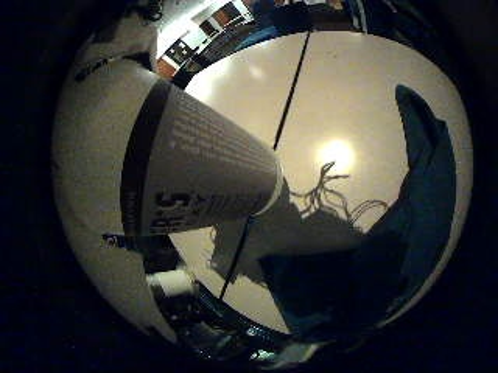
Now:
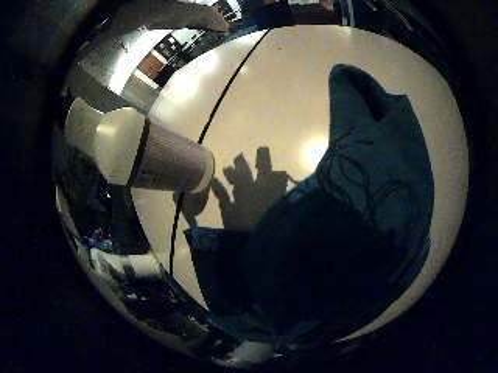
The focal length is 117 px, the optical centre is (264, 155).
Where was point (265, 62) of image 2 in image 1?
[327, 70]
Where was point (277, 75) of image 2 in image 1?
[349, 87]
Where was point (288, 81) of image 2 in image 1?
[363, 96]
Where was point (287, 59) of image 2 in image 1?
[349, 71]
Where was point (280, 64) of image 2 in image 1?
[346, 75]
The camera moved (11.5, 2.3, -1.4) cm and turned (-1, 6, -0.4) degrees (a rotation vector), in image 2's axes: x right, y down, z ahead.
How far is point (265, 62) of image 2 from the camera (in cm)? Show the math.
Match in image 1: (327, 70)
Lens distortion: too large to triangulate
Estimated depth ≈ 22.5 cm
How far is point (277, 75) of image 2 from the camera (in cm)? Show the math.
Match in image 1: (349, 87)
Lens distortion: too large to triangulate
Estimated depth ≈ 19.4 cm
